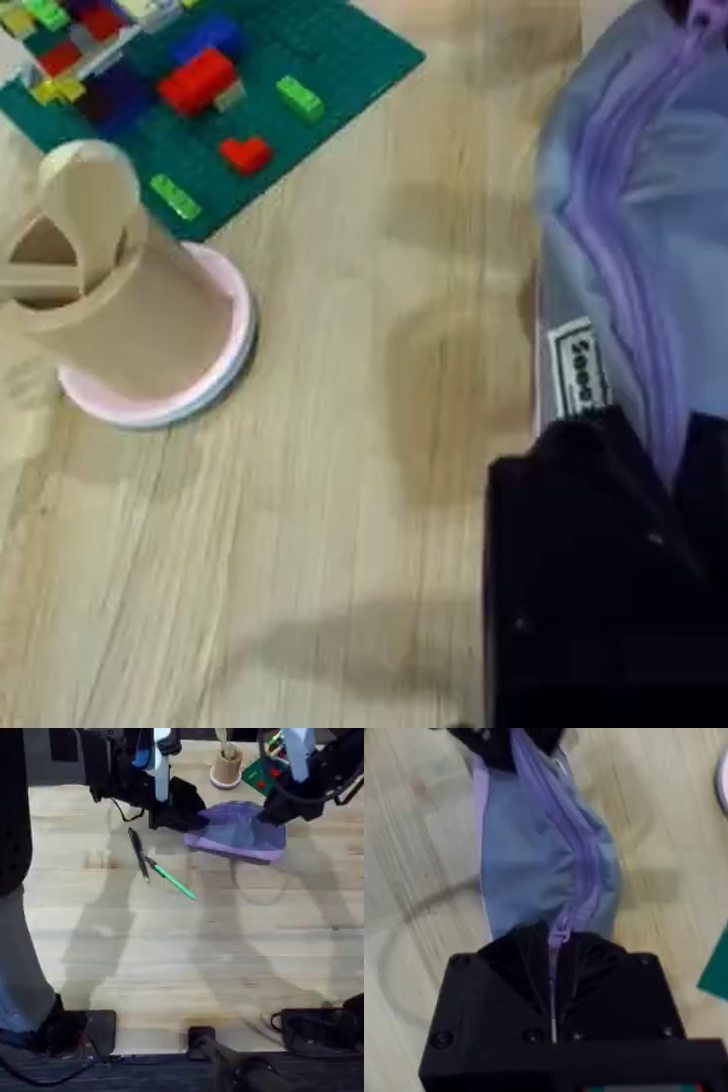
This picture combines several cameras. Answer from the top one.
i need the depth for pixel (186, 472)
about 292 mm

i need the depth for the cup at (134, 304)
about 253 mm

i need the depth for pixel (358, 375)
about 292 mm

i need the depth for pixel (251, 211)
about 340 mm

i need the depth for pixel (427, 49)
about 358 mm

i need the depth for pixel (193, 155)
about 356 mm

